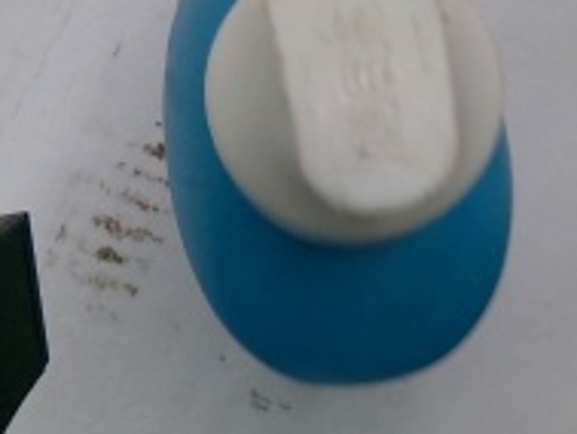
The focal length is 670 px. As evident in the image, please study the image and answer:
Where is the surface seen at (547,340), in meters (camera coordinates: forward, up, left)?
(0.255, -0.048, -0.101)

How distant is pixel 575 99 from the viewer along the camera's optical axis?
26.9cm

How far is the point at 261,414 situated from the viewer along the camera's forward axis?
251mm

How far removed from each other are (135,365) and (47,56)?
0.130 m

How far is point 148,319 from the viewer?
0.841ft

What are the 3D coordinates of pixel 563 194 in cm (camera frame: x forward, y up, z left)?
(26.4, 0.9, -11.0)

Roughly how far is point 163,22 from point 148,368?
0.458ft

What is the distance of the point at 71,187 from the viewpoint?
26.4cm

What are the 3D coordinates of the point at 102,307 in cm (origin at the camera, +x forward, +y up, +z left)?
(25.7, -3.5, 7.2)

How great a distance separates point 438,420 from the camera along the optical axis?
250 mm

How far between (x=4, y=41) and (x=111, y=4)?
0.152 feet

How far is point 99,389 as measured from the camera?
0.252 meters

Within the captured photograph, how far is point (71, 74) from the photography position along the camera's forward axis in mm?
272

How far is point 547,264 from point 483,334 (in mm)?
38

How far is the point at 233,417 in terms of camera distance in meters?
0.250

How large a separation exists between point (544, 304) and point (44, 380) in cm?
19.5

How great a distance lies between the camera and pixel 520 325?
10.07 inches

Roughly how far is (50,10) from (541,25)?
204mm
